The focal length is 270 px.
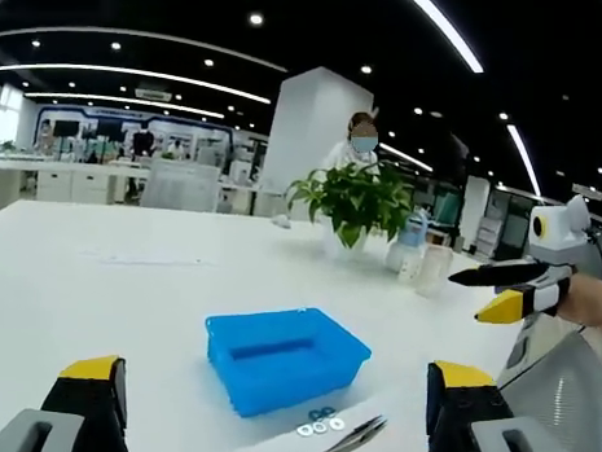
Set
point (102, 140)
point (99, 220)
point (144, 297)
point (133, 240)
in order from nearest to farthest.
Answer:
point (144, 297)
point (133, 240)
point (99, 220)
point (102, 140)

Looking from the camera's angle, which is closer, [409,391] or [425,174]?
[409,391]

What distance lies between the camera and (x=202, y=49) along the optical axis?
10.415ft

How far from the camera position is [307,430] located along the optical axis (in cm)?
21.8

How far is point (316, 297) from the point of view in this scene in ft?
1.827

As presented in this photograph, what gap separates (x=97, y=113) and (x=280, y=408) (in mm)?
5954

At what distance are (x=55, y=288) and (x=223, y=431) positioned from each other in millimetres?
361

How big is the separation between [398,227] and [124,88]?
5.694 meters

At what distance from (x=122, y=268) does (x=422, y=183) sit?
538.2 cm

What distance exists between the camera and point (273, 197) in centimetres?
335.4

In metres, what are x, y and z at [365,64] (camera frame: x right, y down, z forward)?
(0.844, -2.012, 2.920)

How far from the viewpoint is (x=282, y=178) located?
3496 millimetres

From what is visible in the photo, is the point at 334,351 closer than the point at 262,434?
No

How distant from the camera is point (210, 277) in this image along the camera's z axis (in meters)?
0.530

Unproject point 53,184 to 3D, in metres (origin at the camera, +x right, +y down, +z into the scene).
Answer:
(-2.246, -0.400, 1.714)

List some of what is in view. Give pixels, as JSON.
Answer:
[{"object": "table", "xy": [44, 282]}]

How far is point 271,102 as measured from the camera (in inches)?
186.92

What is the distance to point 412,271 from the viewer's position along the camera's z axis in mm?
777
